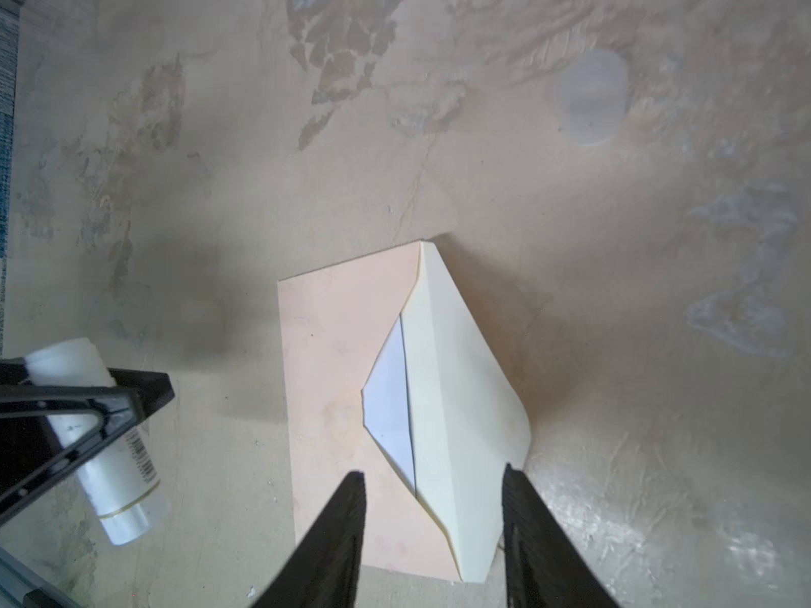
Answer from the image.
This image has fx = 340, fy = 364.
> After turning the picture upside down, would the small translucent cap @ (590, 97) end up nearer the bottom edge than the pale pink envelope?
Yes
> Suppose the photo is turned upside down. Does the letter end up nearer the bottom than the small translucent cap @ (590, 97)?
No
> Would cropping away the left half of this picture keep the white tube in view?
No
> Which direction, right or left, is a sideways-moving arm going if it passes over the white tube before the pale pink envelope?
Right
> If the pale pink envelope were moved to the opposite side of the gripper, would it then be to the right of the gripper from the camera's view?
Yes
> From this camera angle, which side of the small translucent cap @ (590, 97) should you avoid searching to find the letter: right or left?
Right
